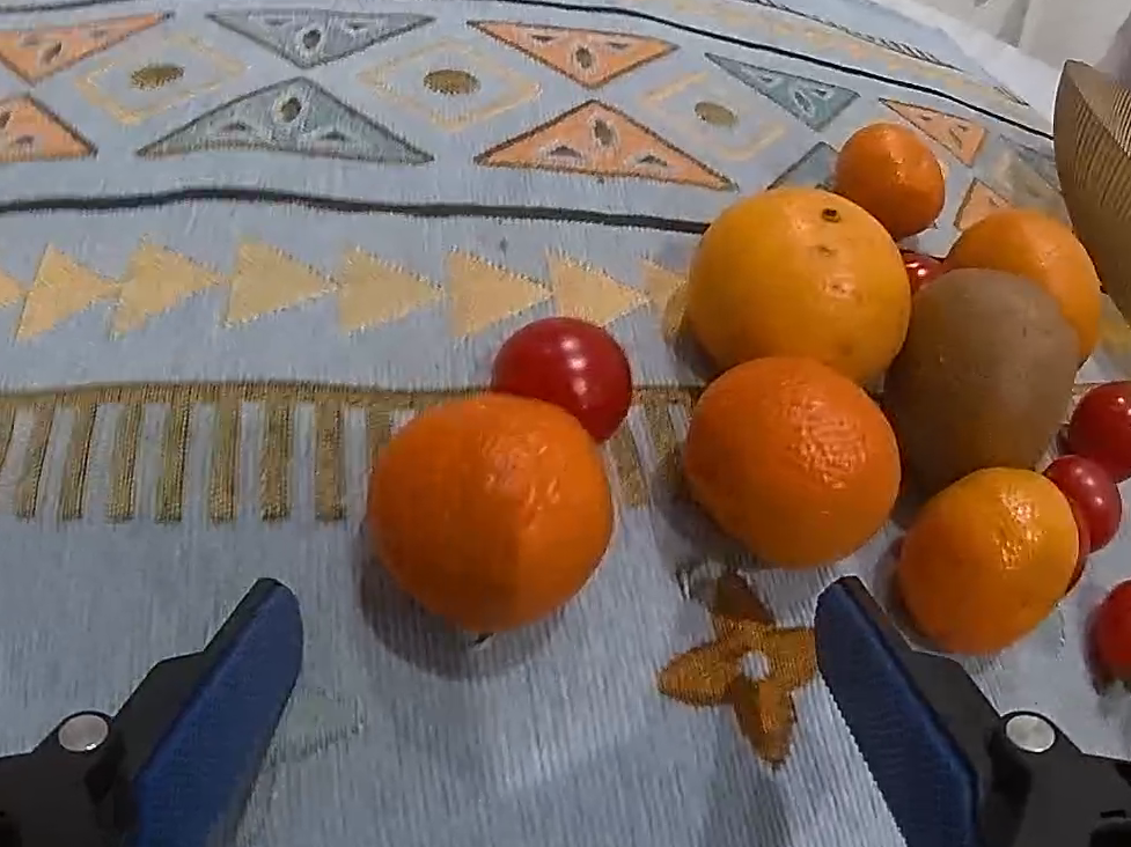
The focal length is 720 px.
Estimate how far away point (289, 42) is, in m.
0.216
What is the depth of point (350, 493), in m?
0.135
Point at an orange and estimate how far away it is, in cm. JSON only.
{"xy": [790, 455], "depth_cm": 12.3}
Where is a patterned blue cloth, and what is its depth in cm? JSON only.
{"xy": [57, 330], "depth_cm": 13.4}
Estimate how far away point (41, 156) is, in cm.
16.0
